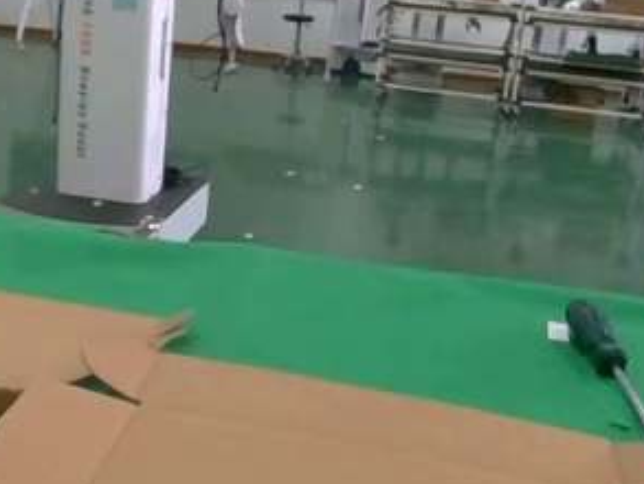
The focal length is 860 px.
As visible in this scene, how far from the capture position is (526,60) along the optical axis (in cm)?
624.1

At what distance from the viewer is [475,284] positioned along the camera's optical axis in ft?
2.607

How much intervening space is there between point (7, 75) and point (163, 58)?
3.829 metres

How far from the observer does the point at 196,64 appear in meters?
6.220

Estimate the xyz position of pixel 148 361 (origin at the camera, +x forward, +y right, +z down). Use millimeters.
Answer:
(466, -95, 65)

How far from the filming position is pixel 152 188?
8.875 feet

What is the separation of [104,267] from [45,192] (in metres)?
2.023

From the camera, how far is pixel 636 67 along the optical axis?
20.064ft

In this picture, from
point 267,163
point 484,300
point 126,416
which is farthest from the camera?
point 267,163

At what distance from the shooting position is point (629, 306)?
775 millimetres

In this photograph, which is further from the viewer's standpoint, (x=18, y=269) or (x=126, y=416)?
(x=18, y=269)

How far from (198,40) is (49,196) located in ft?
12.295

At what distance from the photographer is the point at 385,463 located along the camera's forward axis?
410mm

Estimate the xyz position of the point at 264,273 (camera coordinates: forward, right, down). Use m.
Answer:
(0.770, -0.052, 0.028)

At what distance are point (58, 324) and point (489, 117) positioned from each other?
5.500m

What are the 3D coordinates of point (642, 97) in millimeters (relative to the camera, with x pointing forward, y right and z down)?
(6260, 2268, -1026)

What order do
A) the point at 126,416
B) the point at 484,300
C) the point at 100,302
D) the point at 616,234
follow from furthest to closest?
1. the point at 616,234
2. the point at 484,300
3. the point at 100,302
4. the point at 126,416

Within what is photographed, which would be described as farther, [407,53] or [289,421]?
[407,53]

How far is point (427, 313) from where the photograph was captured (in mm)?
724

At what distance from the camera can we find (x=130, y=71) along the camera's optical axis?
8.181 feet

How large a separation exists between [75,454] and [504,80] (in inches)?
249.21

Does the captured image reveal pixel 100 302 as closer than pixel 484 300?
Yes

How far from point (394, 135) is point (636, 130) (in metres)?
1.890
